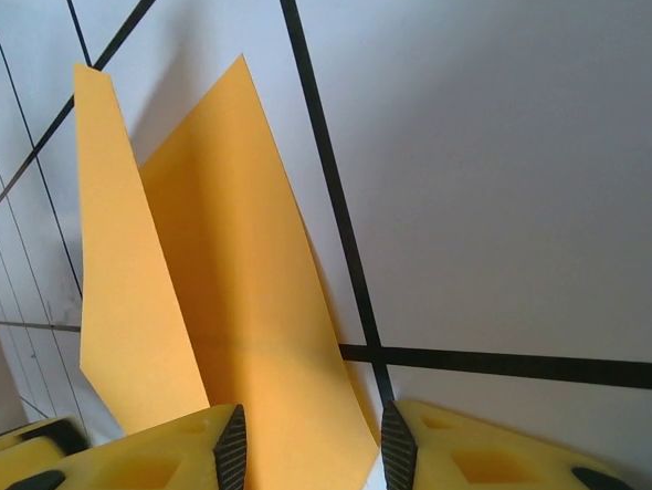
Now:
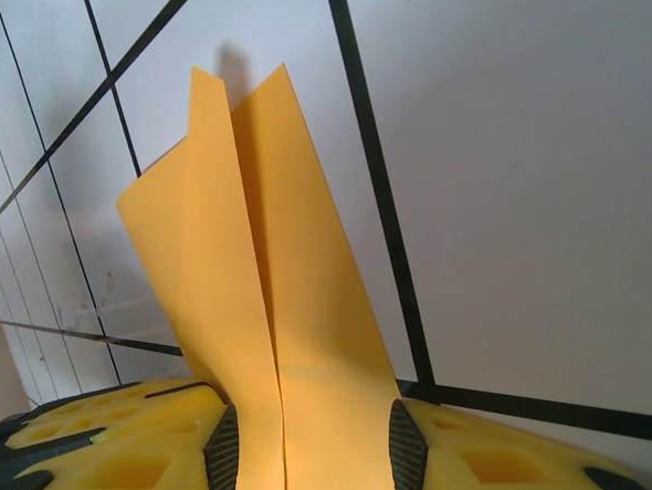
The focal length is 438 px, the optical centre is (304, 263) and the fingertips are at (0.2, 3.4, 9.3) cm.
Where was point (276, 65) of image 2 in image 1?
[236, 56]
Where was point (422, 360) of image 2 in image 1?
[370, 325]
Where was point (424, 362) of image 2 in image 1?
[372, 327]
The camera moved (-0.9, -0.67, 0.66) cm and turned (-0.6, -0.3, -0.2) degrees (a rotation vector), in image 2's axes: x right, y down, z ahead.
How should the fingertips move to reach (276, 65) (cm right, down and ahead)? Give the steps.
Match in image 1: (236, 56)
Lens distortion: small
Corrected for the turn = (236, 56) rotated by (0.6, 0.3, 0.2) degrees = (239, 50)
Disparity in x = 239 - 276 = -37 px
Pixels from centre = 239 - 304 = -65 px
Depth = (focal length · move right - pixels from centre · move ahead) / disparity = (438 · (-0.9) - (-65) · 0.66) / (-37) = (-394.2 - (-42.9)) / (-37) = -351.3 / (-37) = 9.5 cm
Right of the camera = (x - centre x) · depth / focal length = (276 - 304) · 9.5 / 438 = -0.6 cm
Down from the camera = (y - centre y) · depth / focal length = (65 - 263) · 9.5 / 438 = -4.3 cm
Offset = (right, down, depth) - fingertips = (-0.6, -4.3, 9.5) - (0.2, 3.4, 9.3) = (-0.8, -7.7, 0.2) cm
Between the fingers? no
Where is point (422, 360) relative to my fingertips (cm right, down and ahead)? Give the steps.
Match in image 1: (370, 325)
Lens distortion: small
Corrected for the turn = (370, 325) rotated by (0.6, 0.3, 0.2) degrees = (372, 321)
Disparity in x = 372 - 422 = -50 px
Pixels from centre = 372 - 304 = 68 px
Depth = (focal length · move right - pixels from centre · move ahead) / disparity = (438 · (-0.9) - 68 · 0.66) / (-50) = (-394.2 - 44.88) / (-50) = -439.08 / (-50) = 8.8 cm
Right of the camera = (x - centre x) · depth / focal length = (422 - 304) · 8.8 / 438 = 2.4 cm
Down from the camera = (y - centre y) · depth / focal length = (360 - 263) · 8.8 / 438 = 1.9 cm
Offset = (right, down, depth) - fingertips = (2.4, 1.9, 8.8) - (0.2, 3.4, 9.3) = (2.2, -1.5, -0.5) cm
Between the fingers? maybe
